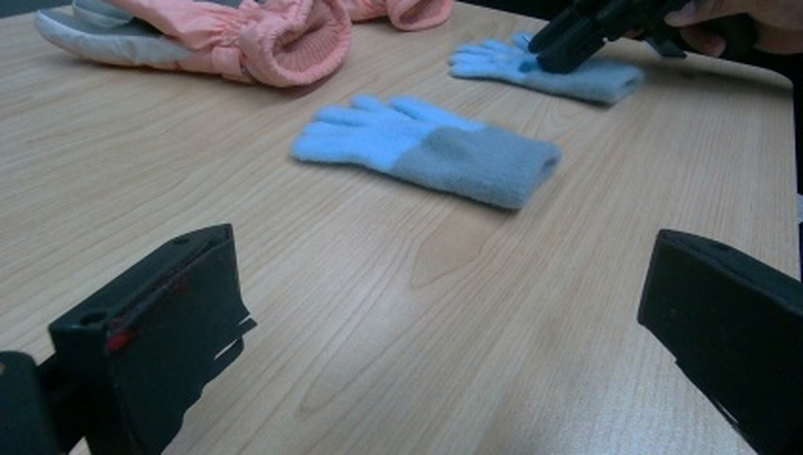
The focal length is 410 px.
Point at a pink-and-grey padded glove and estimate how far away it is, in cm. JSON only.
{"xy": [275, 42], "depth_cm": 24.5}
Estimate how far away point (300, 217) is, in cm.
18.6
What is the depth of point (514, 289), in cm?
16.0
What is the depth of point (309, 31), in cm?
28.1
